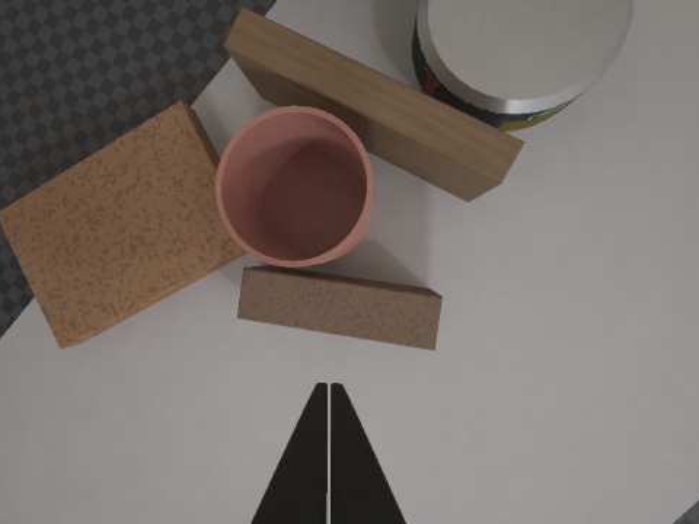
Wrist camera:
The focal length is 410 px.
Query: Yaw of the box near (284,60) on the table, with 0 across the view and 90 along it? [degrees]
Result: 28°
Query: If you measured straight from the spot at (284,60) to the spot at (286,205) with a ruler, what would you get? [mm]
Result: 74 mm
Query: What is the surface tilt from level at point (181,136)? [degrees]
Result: 0°
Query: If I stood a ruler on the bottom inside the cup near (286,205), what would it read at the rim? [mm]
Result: 60 mm
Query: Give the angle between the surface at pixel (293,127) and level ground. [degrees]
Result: 90°
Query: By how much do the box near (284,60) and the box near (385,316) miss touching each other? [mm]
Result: 46 mm
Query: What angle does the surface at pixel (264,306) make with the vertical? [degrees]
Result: 90°
